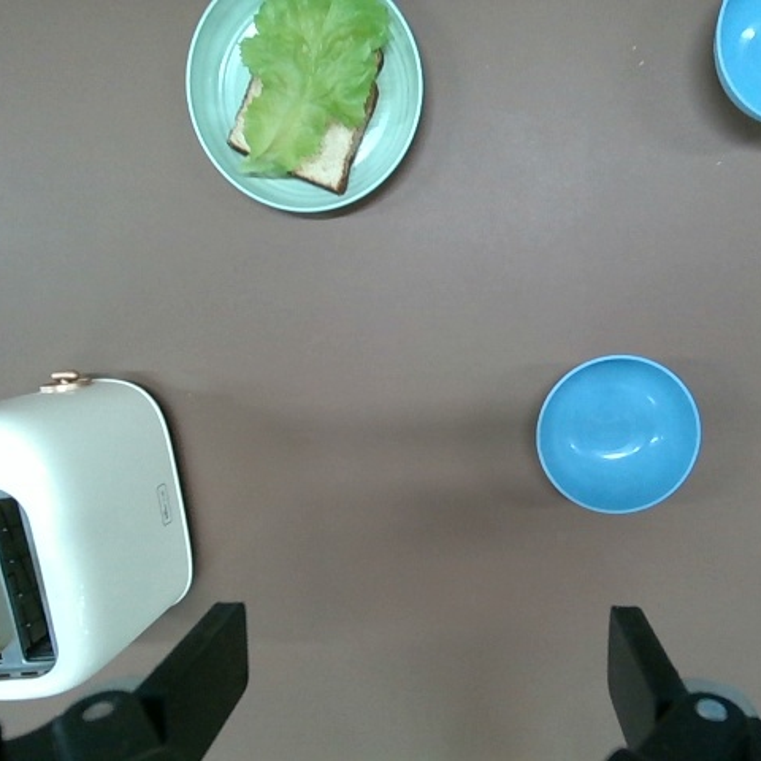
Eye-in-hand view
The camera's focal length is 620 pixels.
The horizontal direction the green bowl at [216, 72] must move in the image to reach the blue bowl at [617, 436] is right.
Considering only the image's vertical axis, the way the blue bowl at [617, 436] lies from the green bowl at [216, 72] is down.
